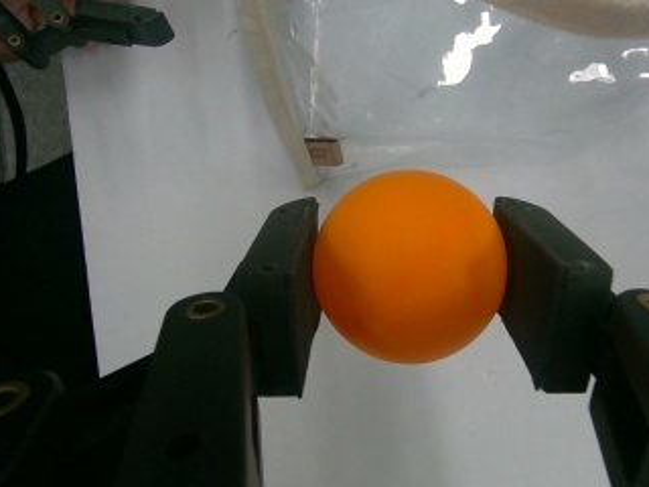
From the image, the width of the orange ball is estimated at four centimetres.
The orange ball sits nine centimetres from the camera.
